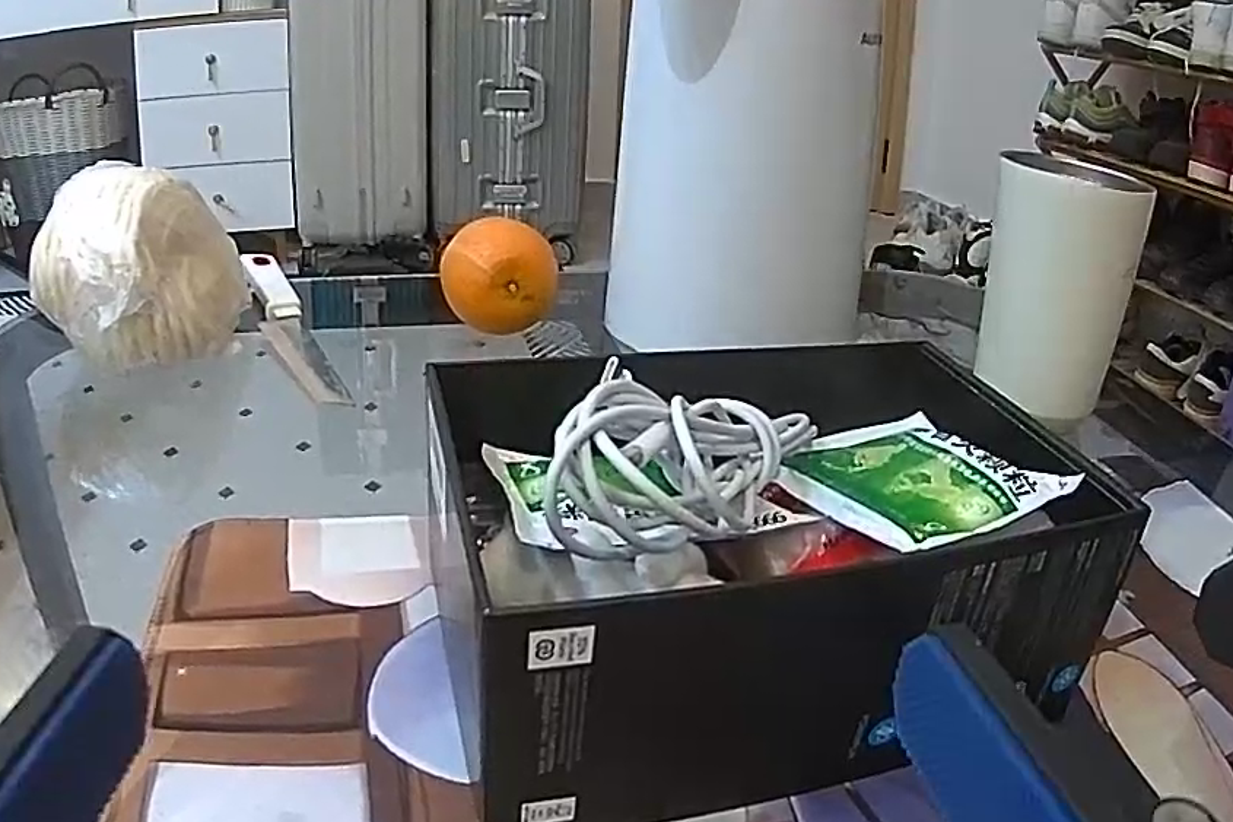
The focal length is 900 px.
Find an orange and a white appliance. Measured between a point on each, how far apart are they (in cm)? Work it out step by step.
Orange: at (501, 275), depth ≈ 46.1 cm
White appliance: at (752, 37), depth ≈ 39.3 cm
Difference across the image ≈ 16.1 cm
Depth difference = 46.1 - 39.3 = 6.8 cm
Total distance = sqrt(difference across the image^2 + depth difference^2) = sqrt(16.1^2 + 6.8^2) = 17.5 cm
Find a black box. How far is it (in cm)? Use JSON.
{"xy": [606, 716], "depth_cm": 17.6}
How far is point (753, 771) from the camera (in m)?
0.195
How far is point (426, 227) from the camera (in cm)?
203.9
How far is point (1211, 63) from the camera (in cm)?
115.9
